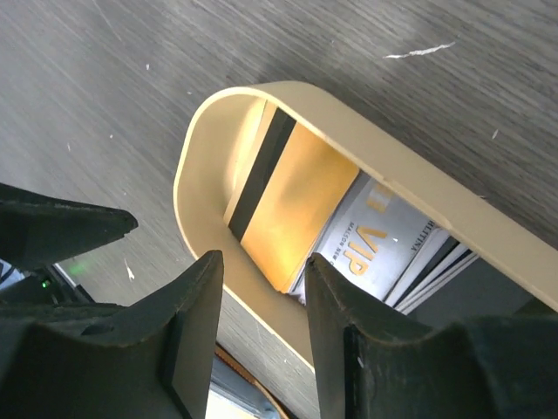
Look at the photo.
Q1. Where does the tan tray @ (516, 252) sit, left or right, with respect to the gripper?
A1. Right

